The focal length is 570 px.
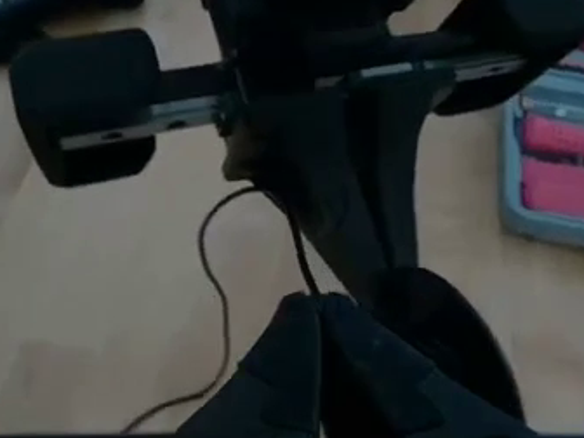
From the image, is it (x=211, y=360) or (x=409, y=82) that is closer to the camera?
(x=409, y=82)

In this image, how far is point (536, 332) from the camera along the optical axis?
31.4cm

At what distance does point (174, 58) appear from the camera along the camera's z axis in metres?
0.433

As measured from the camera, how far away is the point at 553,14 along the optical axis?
0.631 ft

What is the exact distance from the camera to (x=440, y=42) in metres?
0.194

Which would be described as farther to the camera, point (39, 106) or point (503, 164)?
point (503, 164)

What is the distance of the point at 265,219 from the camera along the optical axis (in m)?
0.349

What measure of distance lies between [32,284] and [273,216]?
0.147 m

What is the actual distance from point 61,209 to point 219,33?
0.681ft

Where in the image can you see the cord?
(305, 268)

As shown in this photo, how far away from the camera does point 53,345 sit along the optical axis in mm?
297

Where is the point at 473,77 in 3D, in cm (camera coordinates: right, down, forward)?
(6.6, -5.2, 21.1)

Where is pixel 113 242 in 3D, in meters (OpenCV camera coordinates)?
(-0.107, 0.014, 0.336)

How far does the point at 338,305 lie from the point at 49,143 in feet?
0.338

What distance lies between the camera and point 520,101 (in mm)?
387

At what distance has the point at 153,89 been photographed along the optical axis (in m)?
0.158

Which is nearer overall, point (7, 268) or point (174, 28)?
point (7, 268)

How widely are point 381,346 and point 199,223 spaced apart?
27.4 cm
